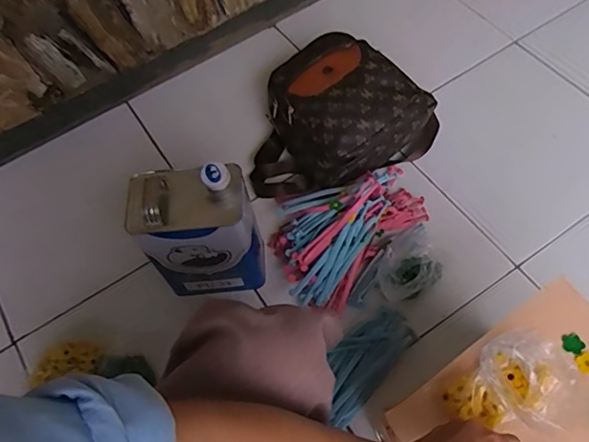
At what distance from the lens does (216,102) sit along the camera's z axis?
117.4cm

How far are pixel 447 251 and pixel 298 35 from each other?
623 mm

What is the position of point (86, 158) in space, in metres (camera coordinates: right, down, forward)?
(-0.452, -0.137, 1.108)

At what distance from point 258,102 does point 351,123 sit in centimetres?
38.3

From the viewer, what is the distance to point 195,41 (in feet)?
3.68

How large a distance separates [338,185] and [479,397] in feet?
1.53

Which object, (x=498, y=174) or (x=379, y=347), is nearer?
(x=379, y=347)

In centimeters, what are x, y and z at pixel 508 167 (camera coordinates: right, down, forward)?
(40.8, -10.1, 96.5)

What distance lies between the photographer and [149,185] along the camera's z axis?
0.73 metres

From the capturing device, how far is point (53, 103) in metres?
1.02

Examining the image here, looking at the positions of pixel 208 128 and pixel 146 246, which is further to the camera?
pixel 208 128

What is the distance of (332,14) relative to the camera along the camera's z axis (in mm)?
1176

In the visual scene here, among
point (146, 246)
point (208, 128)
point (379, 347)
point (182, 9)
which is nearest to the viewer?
point (146, 246)

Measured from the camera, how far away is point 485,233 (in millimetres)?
904

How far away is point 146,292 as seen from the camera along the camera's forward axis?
94.1 cm

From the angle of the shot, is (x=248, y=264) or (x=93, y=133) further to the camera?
(x=93, y=133)

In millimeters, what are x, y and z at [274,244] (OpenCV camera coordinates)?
(-35, 42, 911)

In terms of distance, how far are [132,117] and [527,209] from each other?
0.83 metres

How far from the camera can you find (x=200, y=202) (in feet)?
2.40

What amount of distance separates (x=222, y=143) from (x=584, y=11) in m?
0.87

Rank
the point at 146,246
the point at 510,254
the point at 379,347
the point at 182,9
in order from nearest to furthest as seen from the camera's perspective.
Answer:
the point at 146,246 < the point at 379,347 < the point at 510,254 < the point at 182,9

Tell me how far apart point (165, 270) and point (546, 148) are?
740mm

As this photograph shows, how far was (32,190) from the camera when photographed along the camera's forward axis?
108.6 centimetres
